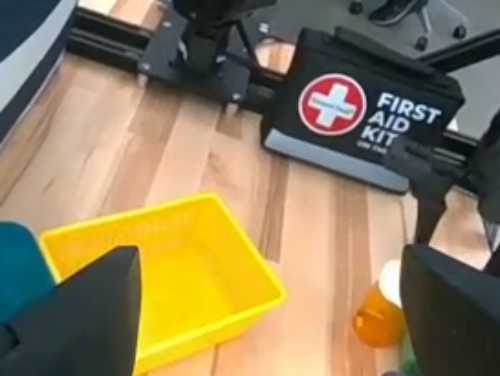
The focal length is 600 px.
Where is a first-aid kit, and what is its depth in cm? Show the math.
Location: (359, 109)
Endpoints: (284, 78), (426, 142)
Size in the image = √((426 − 284)² + (142 − 78)²) = 156 px
True size ≈ 16.5 cm
Distance from the camera = focal length × true size / size in the image = 600 × 16.5 / 156 = 63.5 cm
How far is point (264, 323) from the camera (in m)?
0.488
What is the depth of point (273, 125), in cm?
63.5
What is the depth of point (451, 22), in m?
3.272
